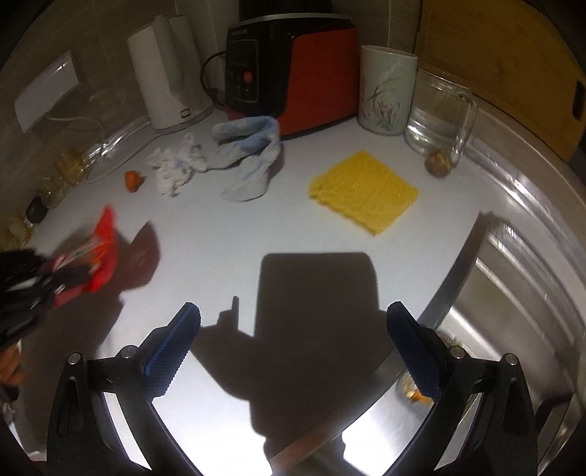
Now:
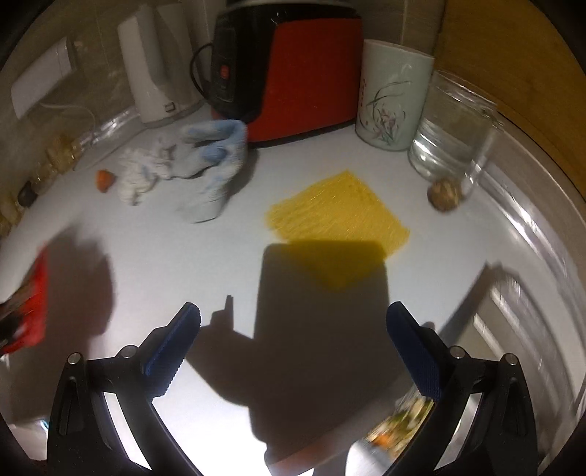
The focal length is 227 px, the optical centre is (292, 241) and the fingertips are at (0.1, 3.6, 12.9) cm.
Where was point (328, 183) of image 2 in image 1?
[350, 161]
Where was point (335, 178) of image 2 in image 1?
[354, 157]
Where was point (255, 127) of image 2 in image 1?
[280, 122]
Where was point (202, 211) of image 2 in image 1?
[249, 190]
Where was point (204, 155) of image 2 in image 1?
[243, 146]
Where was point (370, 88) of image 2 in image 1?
[370, 86]
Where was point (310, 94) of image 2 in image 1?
[322, 93]
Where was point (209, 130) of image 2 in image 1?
[241, 126]
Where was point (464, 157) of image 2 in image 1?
[449, 134]
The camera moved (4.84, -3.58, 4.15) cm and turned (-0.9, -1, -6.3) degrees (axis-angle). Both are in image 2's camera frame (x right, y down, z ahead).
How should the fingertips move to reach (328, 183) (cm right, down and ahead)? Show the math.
Match in image 1: (350, 161)
Lens distortion: too large to triangulate
Depth ≈ 20.0 cm
Right of the camera ≈ 3.2 cm
Down from the camera ≈ -5.3 cm
From the fingertips = (right, down, depth) - fingertips = (3.2, -5.3, 20.0) - (0.1, 3.6, 12.9) = (3.1, -8.9, 7.1) cm
Between the fingers? no
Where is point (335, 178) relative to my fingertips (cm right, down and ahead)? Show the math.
Match in image 1: (354, 157)
Lens distortion: too large to triangulate
Depth ≈ 20.2 cm
Right of the camera ≈ 3.9 cm
Down from the camera ≈ -5.8 cm
From the fingertips = (right, down, depth) - fingertips = (3.9, -5.8, 20.2) - (0.1, 3.6, 12.9) = (3.8, -9.4, 7.3) cm
Between the fingers? no
